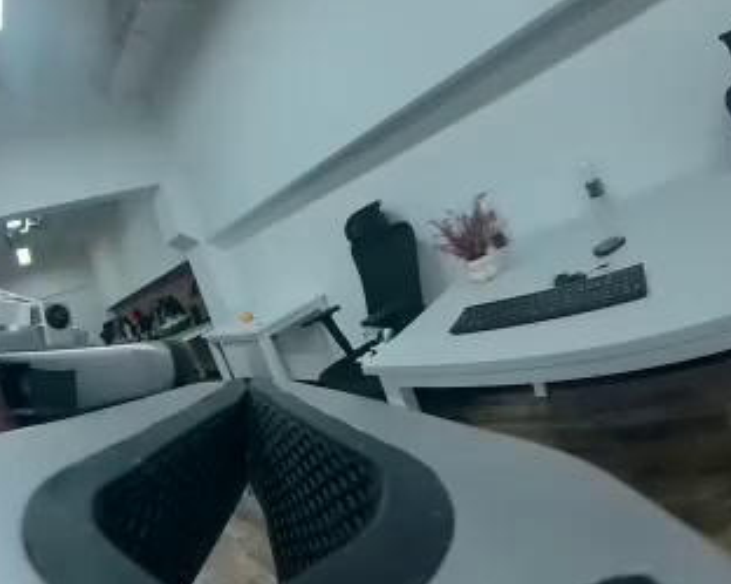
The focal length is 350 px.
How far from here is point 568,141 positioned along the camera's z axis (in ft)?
4.31

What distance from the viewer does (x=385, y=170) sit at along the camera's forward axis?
71.03 inches

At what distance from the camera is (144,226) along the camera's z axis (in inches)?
144.47

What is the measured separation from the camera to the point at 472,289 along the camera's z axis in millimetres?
1219

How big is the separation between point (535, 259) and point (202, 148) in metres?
2.38

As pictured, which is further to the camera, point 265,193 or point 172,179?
point 172,179

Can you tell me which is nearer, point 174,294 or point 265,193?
point 265,193

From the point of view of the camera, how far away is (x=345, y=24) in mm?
1393

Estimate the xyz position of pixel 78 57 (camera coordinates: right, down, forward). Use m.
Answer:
(-2.196, -1.831, 1.766)

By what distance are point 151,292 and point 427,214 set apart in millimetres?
3895

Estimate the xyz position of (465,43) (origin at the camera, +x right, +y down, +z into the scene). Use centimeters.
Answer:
(44.6, -92.2, 120.4)

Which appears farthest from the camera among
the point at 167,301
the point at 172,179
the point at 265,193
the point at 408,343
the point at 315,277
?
the point at 167,301

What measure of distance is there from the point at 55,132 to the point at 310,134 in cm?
218.8

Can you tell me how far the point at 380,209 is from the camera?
1.92 m

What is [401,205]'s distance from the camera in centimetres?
184.0

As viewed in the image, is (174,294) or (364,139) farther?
(174,294)

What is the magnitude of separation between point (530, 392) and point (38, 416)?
6.476ft

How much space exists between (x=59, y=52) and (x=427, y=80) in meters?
2.71

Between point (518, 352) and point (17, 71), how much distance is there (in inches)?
135.45

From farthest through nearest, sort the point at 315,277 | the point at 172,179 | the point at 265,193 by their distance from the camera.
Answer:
the point at 172,179 > the point at 315,277 > the point at 265,193

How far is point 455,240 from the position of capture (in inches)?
48.01

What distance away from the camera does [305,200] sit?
2.19 meters

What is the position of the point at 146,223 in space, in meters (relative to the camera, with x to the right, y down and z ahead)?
(-2.573, -0.743, 3.598)
